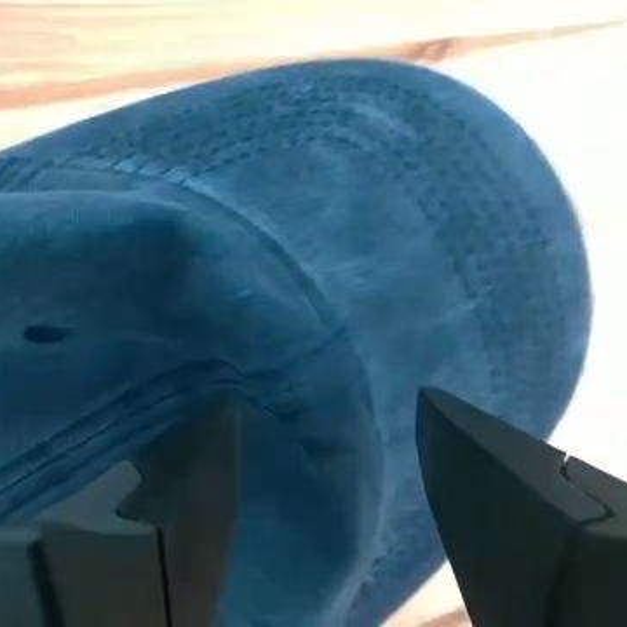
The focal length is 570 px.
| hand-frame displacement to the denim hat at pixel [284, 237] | Left by 1cm, up by 3cm, forward by 4cm |
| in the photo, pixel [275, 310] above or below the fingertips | Above |
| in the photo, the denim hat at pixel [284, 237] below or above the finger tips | Above |
